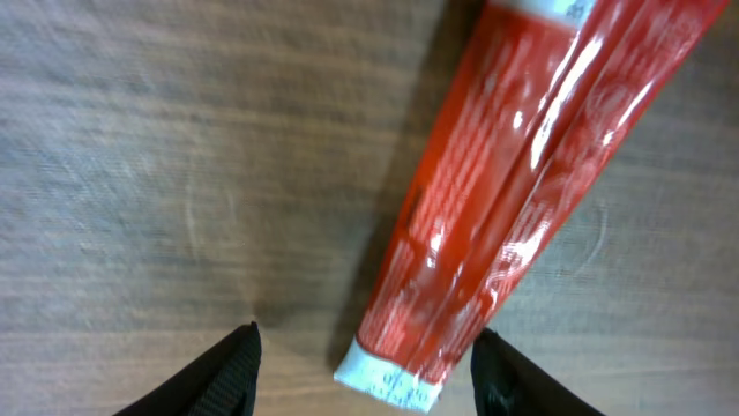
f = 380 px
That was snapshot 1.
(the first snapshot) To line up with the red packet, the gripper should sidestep right.
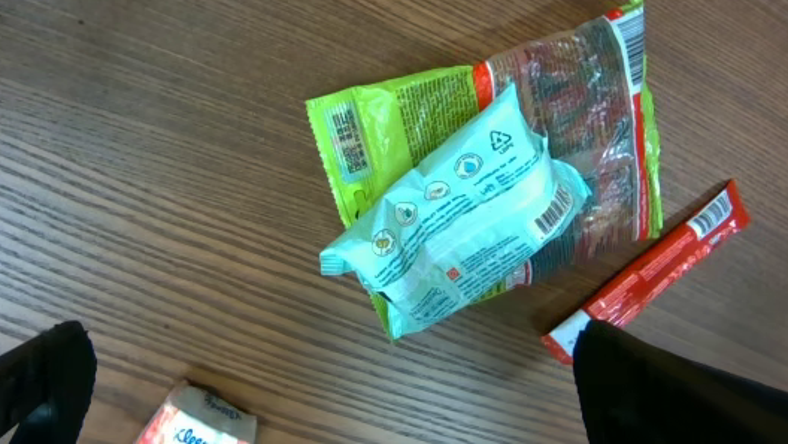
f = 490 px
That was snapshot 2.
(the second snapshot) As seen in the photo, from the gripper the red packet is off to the right.
